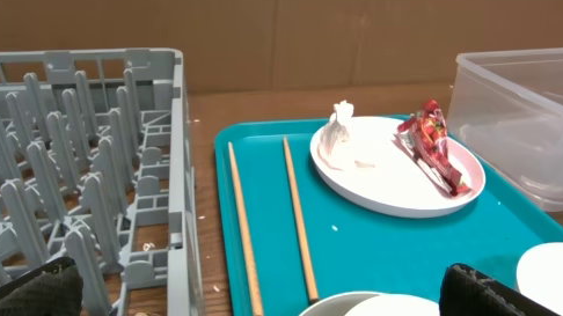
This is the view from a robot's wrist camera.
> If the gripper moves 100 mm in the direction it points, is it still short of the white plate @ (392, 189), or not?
yes
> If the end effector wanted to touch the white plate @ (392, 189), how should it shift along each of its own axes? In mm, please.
right by 135 mm, down by 141 mm, forward by 261 mm
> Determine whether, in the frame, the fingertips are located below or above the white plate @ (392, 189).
below
